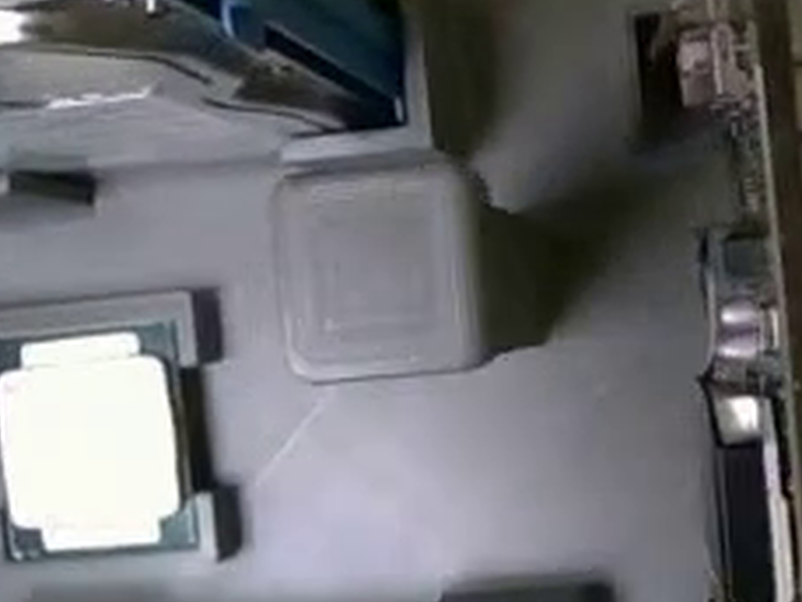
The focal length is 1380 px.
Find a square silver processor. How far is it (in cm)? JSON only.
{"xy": [89, 379], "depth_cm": 31.9}
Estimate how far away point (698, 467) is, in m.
0.318
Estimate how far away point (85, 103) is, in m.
0.227
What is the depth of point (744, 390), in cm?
25.1
